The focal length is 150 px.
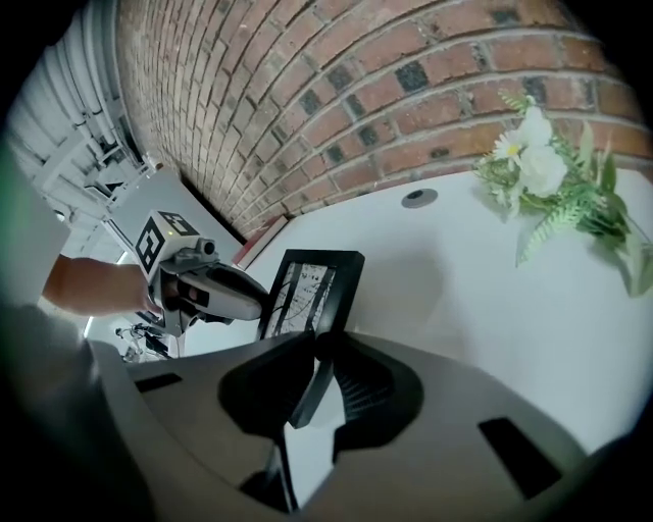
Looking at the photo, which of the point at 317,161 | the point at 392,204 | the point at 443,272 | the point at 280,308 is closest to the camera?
the point at 443,272

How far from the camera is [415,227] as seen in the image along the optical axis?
182mm

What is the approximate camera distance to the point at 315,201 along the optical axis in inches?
17.58

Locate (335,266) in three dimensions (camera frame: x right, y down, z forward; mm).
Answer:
(7, 7, 127)

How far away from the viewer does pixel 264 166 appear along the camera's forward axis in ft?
1.383

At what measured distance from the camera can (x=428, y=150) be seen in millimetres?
202

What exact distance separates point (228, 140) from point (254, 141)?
0.139 m

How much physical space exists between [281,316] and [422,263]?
0.154 m

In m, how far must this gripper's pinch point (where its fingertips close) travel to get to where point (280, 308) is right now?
0.060

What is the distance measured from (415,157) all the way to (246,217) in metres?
0.834

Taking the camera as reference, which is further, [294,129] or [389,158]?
[294,129]

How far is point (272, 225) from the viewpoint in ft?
1.736

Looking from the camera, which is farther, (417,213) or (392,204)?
(392,204)

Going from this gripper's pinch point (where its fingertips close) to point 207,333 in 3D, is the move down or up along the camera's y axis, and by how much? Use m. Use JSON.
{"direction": "down", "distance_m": 0.157}

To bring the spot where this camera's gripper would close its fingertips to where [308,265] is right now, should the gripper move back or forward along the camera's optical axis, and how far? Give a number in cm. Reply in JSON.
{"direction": "forward", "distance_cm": 3.7}

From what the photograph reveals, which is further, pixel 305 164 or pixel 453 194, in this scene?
pixel 305 164

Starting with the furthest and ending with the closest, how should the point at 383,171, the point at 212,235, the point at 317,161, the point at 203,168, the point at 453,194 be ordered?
the point at 212,235, the point at 203,168, the point at 317,161, the point at 383,171, the point at 453,194

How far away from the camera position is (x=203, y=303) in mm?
145

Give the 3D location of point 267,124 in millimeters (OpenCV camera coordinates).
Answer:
(-146, -331, 296)

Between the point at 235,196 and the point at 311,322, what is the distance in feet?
2.573

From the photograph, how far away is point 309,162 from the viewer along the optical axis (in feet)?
1.127

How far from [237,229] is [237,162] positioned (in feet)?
2.283

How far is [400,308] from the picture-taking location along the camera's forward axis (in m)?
0.129

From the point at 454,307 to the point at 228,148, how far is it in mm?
695

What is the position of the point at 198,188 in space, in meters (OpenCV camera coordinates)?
(-0.879, -0.484, 0.821)

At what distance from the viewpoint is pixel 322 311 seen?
0.400 feet

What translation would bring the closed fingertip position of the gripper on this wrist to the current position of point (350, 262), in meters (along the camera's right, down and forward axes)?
(0.025, -0.050, 0.014)
